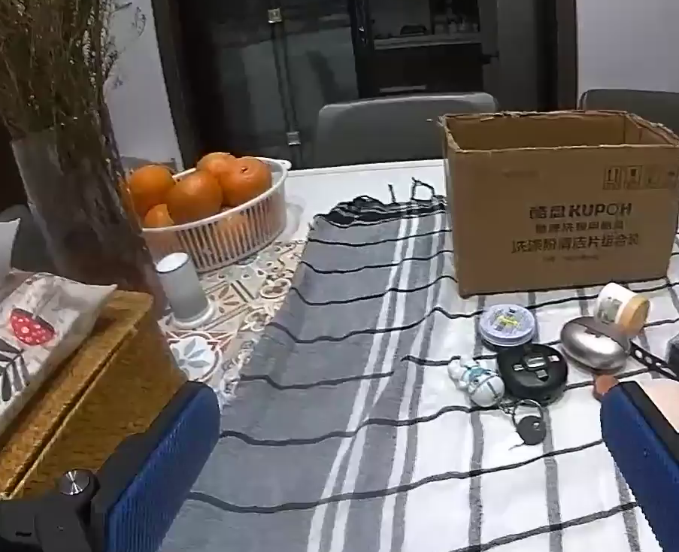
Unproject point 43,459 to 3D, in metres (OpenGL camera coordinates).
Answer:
(-0.194, -0.117, -0.235)

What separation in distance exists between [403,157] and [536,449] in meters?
0.665

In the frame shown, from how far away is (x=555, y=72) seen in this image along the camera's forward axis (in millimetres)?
1416

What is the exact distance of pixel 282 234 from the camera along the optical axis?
65.1 cm

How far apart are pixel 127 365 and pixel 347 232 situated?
0.358 meters

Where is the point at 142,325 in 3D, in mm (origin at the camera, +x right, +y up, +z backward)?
(-160, -40, -350)

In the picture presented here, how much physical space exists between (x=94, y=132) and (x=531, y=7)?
1688 mm

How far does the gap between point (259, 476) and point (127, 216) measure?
321mm

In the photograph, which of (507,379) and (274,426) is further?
(274,426)

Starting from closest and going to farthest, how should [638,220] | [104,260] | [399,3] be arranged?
[638,220], [104,260], [399,3]

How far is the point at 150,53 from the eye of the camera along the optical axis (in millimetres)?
1597

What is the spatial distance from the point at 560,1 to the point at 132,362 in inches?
63.70

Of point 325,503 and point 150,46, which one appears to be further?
point 150,46

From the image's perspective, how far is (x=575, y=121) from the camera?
463mm

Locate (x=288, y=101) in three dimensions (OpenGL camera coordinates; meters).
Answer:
(-0.219, 0.687, -1.751)

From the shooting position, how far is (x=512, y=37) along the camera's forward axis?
60.82 inches

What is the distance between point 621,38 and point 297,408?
163.9 centimetres

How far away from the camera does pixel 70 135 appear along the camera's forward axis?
38.8 centimetres

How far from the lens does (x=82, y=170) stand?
413 millimetres

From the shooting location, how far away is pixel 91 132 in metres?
0.409

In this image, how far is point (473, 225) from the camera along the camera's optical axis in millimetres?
404

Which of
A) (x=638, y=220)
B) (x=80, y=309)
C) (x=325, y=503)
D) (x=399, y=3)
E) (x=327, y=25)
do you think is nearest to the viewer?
(x=325, y=503)

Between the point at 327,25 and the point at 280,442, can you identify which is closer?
the point at 280,442
